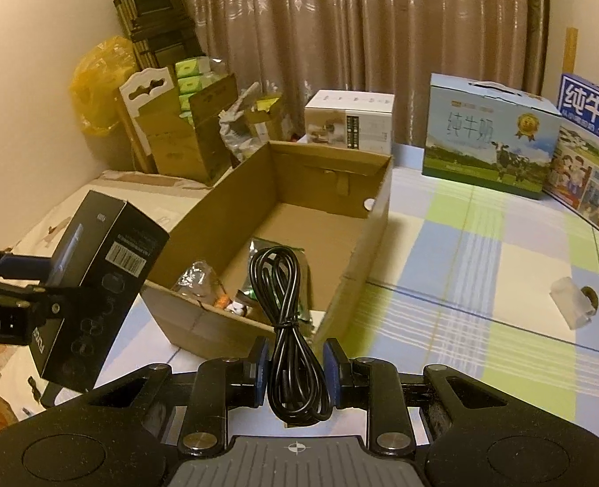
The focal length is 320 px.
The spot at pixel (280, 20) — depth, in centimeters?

144.6 cm from the camera.

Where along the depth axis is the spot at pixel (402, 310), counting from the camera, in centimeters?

Roughly 42.0 cm from the viewpoint.

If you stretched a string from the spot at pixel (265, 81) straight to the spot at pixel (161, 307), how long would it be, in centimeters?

Roughly 169.2 cm.

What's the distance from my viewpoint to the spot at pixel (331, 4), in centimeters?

Roughly 129.2 cm.

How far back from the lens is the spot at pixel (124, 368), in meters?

That's 0.377 m.

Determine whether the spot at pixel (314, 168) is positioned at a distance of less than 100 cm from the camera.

Yes

